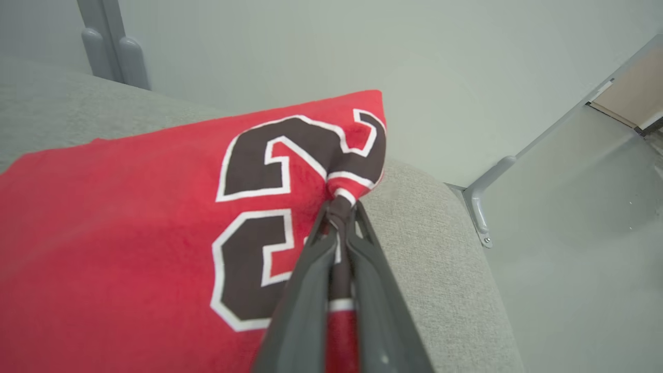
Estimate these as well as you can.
Input: Camera-wise, point x=444, y=262 or point x=138, y=78, which is closer?
Output: point x=444, y=262
Input: Camera-wise, point x=401, y=145 or point x=362, y=24, which is closer?
Output: point x=362, y=24
Input: How far is point x=54, y=43 from where the picture was taken?
Output: 47.2 cm
Input: What depth does the camera see point x=556, y=49 at?
Output: 47.6 cm
